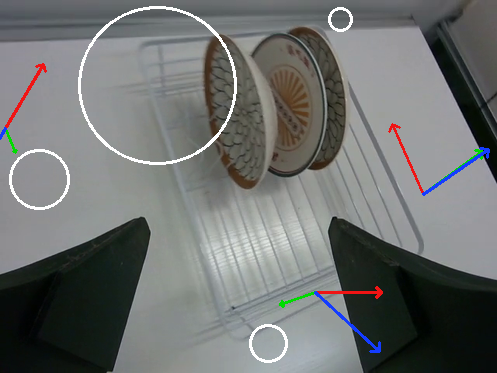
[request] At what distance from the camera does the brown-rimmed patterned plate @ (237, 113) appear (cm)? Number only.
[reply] 42.4
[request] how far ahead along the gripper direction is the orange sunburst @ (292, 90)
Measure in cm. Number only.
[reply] 30.0
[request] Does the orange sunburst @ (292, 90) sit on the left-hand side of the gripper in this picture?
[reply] no
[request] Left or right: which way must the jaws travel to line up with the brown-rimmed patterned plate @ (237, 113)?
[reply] left
